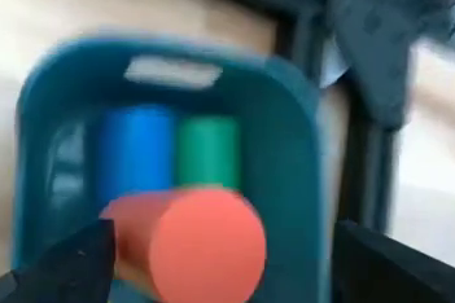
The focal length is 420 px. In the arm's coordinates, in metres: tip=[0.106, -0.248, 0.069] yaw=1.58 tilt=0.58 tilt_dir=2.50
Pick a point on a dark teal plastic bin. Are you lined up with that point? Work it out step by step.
Dark teal plastic bin: pixel (298, 122)
Spot straight below the gripper: (139, 221)
Error right in the image ≈ 0.044 m
Error up in the image ≈ 0.038 m
Image right, in the arm's axes = (cos(yaw), sin(yaw)) = (cos(1.58), sin(1.58)) = (-0.009, 1.000)
Image up, in the arm's axes = (-sin(yaw), cos(yaw)) = (-1.000, -0.009)
Move = error right × image right + error up × image up = 0.044 × (-0.009, 1.000) + 0.038 × (-1.000, -0.009) = (-0.038, 0.044) m
Goal = tip + move = (0.106, -0.248) + (-0.038, 0.044) = (0.068, -0.204) m
Distance to move = √((-0.038)² + 0.044²) = 0.058 m
Lined up (within 0.02 m)? 0.058 ≥ 0.02, so no
